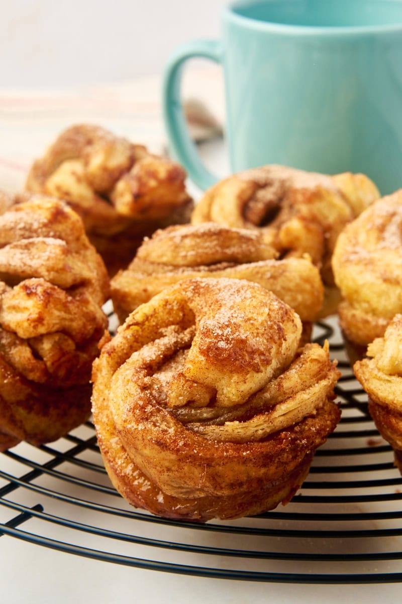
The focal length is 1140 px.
**Question:** what length is the mug handle near [177, 108]
A rough figure will do.
**Answer:** 7 centimeters

**Question:** To grasp the browned pastry crust near [211, 401], what opening width is needed? A rough figure will do.
**Answer:** 8 centimeters

